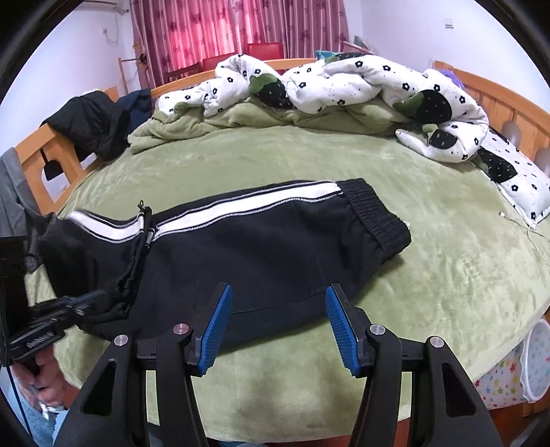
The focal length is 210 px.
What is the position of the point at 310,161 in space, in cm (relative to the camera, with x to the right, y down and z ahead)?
(7.8, -17.7, 49.3)

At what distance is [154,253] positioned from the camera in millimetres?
302

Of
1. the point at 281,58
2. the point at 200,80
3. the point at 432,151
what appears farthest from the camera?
the point at 281,58

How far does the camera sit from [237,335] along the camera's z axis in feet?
0.702

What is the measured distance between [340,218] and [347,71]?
0.550 m

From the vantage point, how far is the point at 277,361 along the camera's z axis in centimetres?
20.1

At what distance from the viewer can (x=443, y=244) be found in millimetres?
275

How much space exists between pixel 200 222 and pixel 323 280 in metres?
0.217

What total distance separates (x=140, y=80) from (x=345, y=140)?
2661 mm

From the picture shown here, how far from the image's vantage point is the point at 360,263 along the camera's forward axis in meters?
0.238

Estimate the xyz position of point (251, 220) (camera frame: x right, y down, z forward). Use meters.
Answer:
(-0.041, -0.020, 0.313)

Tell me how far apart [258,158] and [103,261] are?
0.437 meters

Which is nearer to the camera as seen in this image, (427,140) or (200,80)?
(427,140)

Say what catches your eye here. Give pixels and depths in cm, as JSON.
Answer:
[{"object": "spotted quilt", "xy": [343, 82], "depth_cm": 49.9}, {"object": "elastic waistband", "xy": [378, 213], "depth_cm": 26.5}, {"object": "pants", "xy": [240, 254], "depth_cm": 28.4}, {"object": "bed", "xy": [429, 275], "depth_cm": 24.3}]

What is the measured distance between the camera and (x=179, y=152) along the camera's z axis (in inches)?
25.17

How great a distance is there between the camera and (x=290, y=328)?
217mm

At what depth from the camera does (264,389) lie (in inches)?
7.10

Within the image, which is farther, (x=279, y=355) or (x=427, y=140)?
(x=427, y=140)
